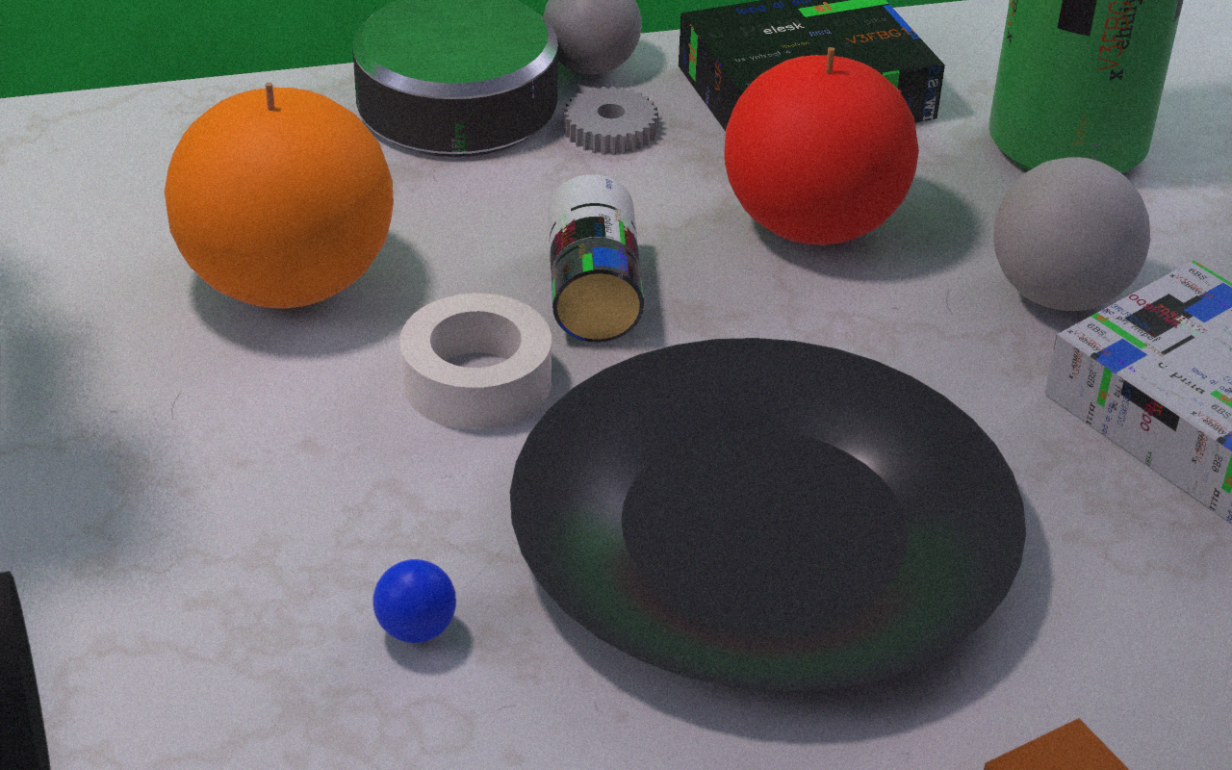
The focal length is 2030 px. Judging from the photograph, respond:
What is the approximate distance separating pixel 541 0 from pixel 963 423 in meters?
0.595

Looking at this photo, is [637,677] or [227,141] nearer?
[637,677]

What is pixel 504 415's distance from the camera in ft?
2.295

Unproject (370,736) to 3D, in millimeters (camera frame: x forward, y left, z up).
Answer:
(594, 72, -103)

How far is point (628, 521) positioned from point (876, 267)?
177 millimetres

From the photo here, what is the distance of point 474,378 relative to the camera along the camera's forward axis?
2.270ft

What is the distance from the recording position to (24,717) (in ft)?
1.347

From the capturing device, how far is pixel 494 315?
721 millimetres

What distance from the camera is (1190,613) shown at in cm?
64.1

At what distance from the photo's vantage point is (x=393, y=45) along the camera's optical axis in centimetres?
83.0

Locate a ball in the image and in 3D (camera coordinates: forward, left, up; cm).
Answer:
(414, 601), at (60.7, 6.0, -6.5)

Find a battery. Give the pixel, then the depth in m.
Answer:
(594,259), 0.723 m

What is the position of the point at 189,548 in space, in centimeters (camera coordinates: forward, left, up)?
(65.3, 13.8, -5.3)

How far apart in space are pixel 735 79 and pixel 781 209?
3.74 inches

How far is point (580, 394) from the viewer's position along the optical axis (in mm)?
693

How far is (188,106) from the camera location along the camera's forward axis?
2.809 feet

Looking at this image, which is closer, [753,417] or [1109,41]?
[753,417]

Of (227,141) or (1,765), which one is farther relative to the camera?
(227,141)

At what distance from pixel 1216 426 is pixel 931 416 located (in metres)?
0.093
